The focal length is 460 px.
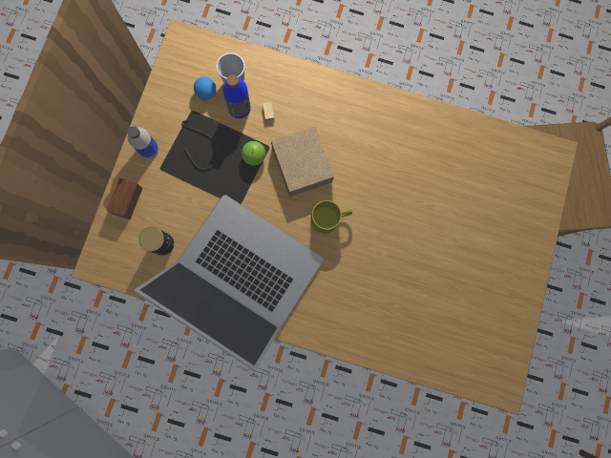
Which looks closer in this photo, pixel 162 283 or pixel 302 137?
pixel 162 283

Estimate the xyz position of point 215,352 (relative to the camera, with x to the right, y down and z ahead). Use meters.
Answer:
(-0.415, 0.568, 2.113)

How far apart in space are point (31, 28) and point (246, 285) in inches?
77.29

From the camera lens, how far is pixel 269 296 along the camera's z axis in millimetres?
1308

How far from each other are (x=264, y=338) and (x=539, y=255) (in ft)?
2.786

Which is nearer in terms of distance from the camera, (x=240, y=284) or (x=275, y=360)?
(x=240, y=284)

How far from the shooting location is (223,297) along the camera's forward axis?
1.277 meters

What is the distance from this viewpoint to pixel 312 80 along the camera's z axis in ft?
4.684

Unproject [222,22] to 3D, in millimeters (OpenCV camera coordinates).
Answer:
(-425, -1063, 2363)

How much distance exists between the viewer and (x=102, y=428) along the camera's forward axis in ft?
6.690

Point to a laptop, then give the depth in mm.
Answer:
(235, 281), 1310 mm

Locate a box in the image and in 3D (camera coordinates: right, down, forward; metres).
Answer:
(302,161), at (-0.010, -0.193, 1.317)

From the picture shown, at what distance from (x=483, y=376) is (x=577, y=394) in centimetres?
118.8

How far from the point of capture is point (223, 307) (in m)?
1.236

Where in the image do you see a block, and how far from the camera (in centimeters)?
[124, 198], 129.4 centimeters

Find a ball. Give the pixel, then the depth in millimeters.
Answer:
[204, 88], 1343 millimeters

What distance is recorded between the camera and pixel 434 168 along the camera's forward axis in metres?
1.401

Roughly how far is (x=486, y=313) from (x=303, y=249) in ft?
1.858

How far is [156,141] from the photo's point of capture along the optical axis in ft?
4.519

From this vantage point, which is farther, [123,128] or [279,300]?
[123,128]

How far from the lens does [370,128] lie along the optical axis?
1.412 metres
